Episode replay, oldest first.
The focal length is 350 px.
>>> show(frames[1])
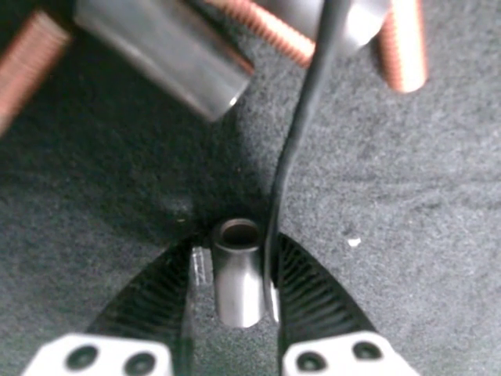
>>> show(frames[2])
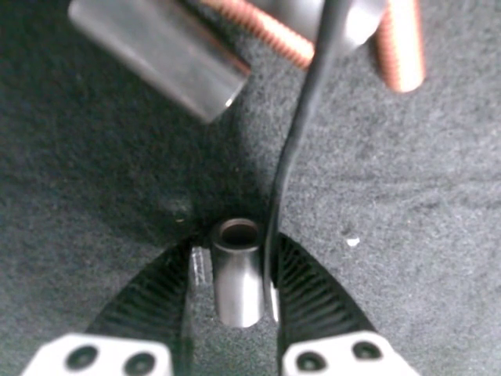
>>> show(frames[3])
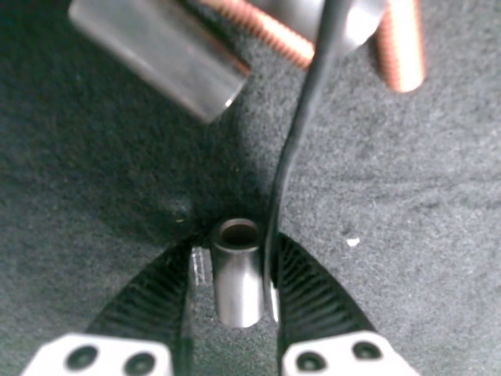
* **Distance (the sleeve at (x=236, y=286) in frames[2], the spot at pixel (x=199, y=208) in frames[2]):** 3.8 cm
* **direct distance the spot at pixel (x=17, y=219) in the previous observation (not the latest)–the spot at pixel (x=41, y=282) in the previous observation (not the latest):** 3.6 cm
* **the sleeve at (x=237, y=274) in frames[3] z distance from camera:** 11.8 cm
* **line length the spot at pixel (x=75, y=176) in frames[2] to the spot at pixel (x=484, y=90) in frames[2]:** 15.0 cm
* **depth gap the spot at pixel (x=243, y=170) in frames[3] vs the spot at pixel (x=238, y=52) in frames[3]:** 2.4 cm
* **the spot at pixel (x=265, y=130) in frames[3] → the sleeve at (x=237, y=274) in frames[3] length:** 5.3 cm
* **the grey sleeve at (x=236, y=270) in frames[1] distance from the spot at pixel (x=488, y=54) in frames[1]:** 10.8 cm
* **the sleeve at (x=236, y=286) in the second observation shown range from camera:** 12.2 cm
